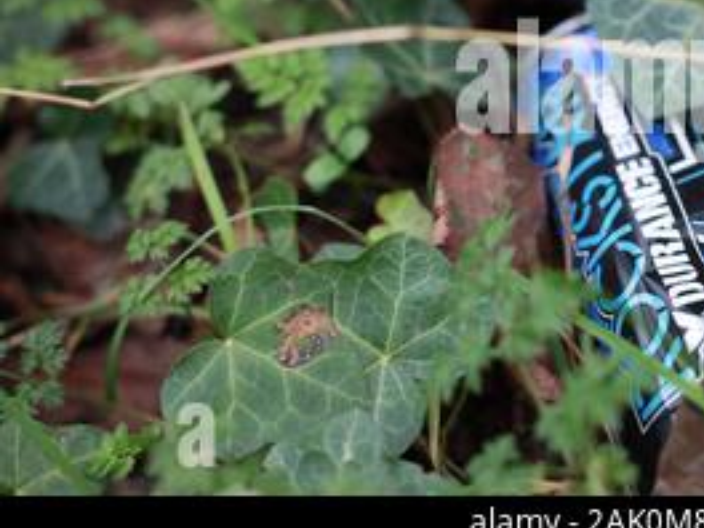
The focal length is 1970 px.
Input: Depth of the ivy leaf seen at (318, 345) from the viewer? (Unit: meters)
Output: Approx. 0.514 meters
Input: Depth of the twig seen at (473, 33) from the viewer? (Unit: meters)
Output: Approx. 0.564 meters
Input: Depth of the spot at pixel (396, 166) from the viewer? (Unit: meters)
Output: Approx. 0.630 meters
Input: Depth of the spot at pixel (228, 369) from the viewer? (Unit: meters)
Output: Approx. 0.509 meters
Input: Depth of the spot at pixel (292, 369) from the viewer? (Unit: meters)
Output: Approx. 0.509 meters
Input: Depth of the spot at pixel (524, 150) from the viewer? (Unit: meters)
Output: Approx. 0.592 meters
